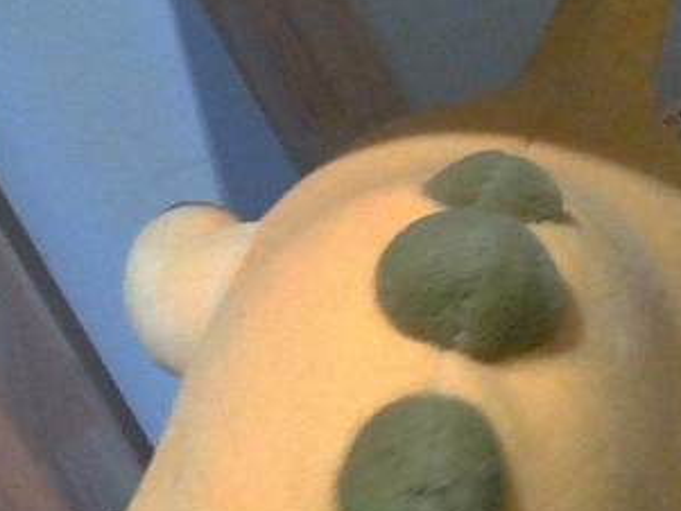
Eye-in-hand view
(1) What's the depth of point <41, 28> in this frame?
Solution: 49.2cm
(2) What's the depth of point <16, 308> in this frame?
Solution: 52.3cm
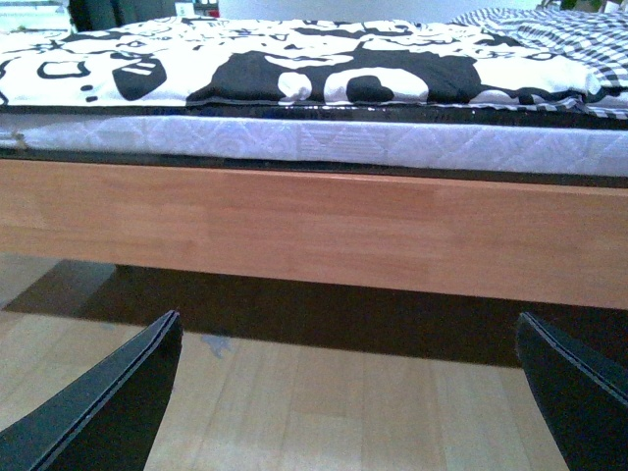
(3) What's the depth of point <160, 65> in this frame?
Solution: 53.9cm
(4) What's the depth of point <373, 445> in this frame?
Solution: 61.0cm
